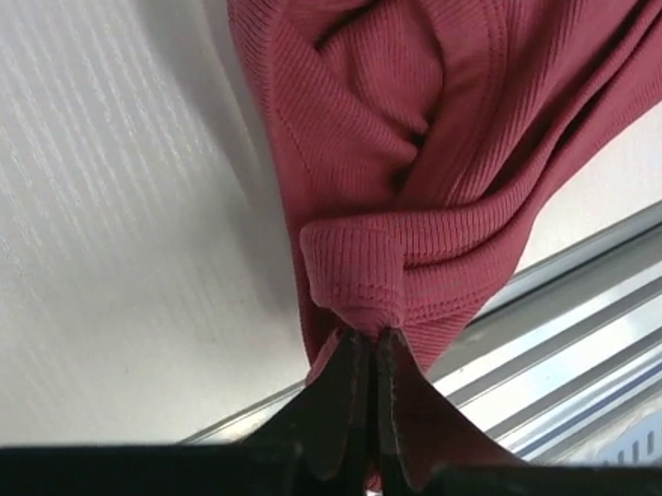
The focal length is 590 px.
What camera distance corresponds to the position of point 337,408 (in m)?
0.092

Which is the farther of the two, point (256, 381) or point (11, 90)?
point (256, 381)

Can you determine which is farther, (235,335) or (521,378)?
(521,378)

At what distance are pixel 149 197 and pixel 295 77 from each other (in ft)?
0.174

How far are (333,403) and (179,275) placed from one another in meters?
0.099

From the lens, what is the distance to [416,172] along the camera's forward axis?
0.179 meters

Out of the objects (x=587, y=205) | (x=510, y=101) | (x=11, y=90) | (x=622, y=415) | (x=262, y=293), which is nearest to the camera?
(x=11, y=90)

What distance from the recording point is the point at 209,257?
18.2cm

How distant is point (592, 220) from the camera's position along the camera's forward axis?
0.784 ft

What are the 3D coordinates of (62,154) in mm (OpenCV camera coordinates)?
(-69, -24, 157)

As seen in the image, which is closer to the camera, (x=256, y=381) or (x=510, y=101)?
(x=510, y=101)

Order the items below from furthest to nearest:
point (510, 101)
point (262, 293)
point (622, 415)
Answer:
point (622, 415) > point (262, 293) > point (510, 101)

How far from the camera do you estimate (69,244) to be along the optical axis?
165 millimetres

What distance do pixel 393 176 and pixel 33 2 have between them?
104 mm

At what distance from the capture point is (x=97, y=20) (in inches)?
5.93

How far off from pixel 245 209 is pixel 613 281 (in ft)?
0.568

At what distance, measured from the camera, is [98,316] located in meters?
0.174

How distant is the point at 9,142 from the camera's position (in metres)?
0.152

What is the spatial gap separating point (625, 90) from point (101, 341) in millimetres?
191

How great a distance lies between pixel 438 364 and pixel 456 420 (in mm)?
150

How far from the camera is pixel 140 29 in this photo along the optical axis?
0.155 m

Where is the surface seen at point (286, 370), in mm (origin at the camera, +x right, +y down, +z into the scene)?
(-15, 43, 205)

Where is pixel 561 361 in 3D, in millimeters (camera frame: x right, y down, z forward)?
(105, 52, 259)
